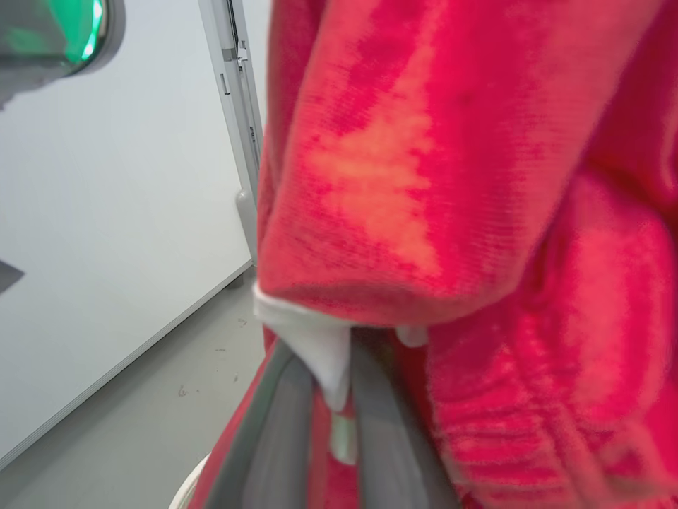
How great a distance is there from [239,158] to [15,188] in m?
0.377

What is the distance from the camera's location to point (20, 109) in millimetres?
376

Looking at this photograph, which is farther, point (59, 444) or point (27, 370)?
point (59, 444)

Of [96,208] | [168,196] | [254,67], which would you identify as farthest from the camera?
[254,67]

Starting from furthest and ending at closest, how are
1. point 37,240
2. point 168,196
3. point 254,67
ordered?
point 254,67, point 168,196, point 37,240

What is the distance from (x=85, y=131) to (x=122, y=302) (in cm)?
27.6

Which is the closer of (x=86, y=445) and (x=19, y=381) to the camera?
(x=19, y=381)

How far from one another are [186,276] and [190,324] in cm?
14.0

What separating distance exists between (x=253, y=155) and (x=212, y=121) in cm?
16.5

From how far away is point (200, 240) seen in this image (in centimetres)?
66.7

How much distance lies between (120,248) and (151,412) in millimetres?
290

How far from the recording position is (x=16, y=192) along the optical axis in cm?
39.7

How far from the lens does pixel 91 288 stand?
1.677 ft

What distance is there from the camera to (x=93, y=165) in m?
0.464

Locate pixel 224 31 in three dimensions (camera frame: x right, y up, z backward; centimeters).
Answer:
(-19.7, 38.7, -58.1)

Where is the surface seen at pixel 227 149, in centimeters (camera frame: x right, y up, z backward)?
(-21.7, 20.4, -66.0)

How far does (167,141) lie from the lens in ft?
1.802

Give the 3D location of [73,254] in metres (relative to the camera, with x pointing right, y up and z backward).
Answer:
(-0.385, -0.001, -0.475)

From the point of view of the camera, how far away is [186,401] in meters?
0.597

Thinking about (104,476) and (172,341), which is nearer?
(104,476)

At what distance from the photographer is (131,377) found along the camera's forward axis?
636 mm

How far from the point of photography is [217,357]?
67.2 cm

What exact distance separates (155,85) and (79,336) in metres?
0.409
